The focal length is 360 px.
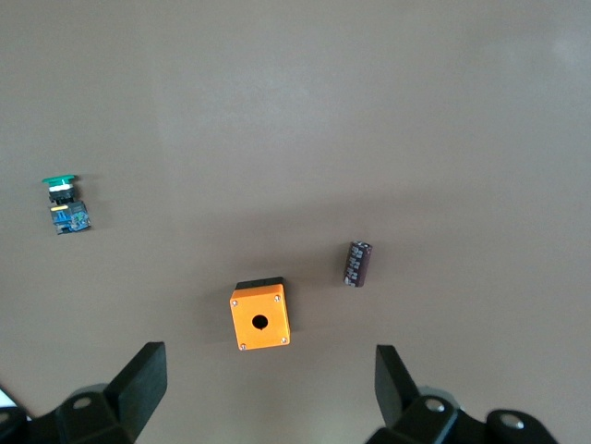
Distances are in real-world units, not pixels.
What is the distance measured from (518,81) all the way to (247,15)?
377 mm

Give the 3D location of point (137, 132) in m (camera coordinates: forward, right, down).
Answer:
(0.492, -0.223, -0.126)

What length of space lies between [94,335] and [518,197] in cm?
68.1

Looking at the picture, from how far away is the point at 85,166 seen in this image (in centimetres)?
50.1

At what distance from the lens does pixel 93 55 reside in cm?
47.0

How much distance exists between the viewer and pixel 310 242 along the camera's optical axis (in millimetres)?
532

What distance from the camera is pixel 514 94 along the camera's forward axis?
0.491 metres

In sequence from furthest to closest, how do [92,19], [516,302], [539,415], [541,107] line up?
[539,415] > [516,302] > [541,107] > [92,19]

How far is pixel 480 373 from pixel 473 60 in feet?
1.589

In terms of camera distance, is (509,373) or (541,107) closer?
(541,107)

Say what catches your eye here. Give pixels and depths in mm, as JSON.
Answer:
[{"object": "green-capped button", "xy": [66, 203], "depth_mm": 485}]

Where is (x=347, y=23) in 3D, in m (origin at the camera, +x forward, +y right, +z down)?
(0.467, 0.066, -0.263)

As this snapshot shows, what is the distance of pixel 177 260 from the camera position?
0.534 meters

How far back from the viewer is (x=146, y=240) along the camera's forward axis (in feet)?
1.725

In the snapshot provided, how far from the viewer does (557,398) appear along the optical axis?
0.599m

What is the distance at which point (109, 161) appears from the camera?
1.640 ft

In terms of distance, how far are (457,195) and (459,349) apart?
0.827 feet

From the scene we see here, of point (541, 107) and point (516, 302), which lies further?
point (516, 302)
